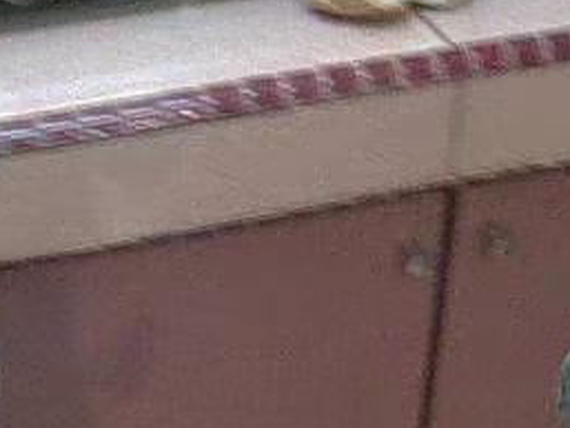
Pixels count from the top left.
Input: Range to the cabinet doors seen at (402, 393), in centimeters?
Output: The cabinet doors seen at (402, 393) lie at roughly 66.8 centimeters from the camera.
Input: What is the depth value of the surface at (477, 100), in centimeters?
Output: Seen from the camera, the surface at (477, 100) lies at a depth of 49.0 centimeters.
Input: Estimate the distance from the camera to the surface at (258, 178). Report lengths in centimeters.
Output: Looking through the camera, the surface at (258, 178) is about 47.0 centimeters away.
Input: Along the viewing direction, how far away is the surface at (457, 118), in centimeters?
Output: From the lens, the surface at (457, 118) is about 49.0 centimeters away.
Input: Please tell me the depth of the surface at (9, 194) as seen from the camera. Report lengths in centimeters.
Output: The distance from the camera to the surface at (9, 194) comes out to 43.6 centimeters.
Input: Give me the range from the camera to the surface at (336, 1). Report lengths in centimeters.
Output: The surface at (336, 1) sits 50.5 centimeters from the camera.
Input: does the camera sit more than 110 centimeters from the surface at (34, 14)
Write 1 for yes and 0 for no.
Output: 0
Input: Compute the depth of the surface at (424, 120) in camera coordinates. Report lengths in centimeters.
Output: In this image, the depth of the surface at (424, 120) is roughly 48.6 centimeters.
